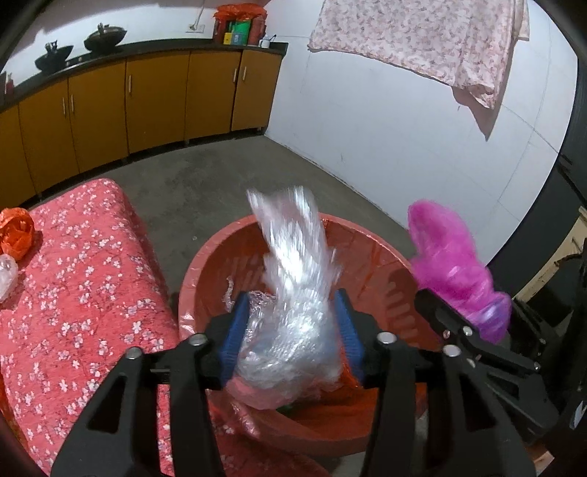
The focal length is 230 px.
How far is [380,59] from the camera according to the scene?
87.0 centimetres

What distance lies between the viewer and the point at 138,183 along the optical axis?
100.5 cm

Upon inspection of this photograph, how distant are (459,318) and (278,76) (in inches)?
72.71

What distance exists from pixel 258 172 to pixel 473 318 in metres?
1.32

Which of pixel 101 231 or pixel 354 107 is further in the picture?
pixel 354 107

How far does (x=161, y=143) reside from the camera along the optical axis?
1206 millimetres

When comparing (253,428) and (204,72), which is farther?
(204,72)

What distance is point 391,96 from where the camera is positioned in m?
0.94

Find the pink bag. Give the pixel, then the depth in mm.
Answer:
(451, 257), 129 mm

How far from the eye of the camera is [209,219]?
935 millimetres

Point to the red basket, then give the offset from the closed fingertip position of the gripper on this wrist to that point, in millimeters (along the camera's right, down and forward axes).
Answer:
(220,250), offset (-72, -23, 87)

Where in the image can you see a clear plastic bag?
(294, 294)

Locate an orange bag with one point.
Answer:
(17, 235)

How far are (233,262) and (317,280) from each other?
151mm

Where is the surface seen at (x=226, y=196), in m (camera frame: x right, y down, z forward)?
(-0.330, -0.207, 1.073)

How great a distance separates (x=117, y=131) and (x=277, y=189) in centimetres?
106.3

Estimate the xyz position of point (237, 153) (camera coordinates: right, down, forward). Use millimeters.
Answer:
(-375, -575, 1430)

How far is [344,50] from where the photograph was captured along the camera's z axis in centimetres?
98.1

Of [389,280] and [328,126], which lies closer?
[389,280]

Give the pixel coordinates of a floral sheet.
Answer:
(422, 40)

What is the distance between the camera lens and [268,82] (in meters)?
1.40

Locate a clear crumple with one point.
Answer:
(7, 272)

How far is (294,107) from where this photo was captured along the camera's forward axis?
1.45m
